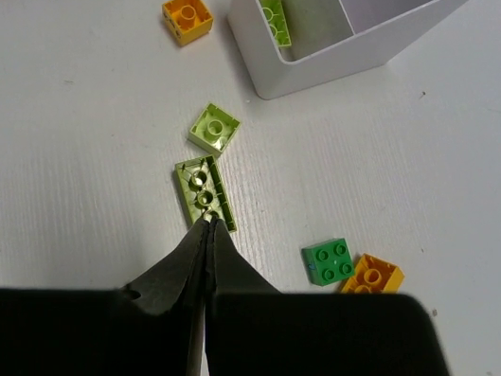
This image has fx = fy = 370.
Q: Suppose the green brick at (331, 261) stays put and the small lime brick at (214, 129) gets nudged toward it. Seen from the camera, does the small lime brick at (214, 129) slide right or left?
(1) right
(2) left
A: (1) right
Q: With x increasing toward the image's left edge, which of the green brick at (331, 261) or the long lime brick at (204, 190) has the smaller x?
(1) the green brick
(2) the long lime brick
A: (1) the green brick
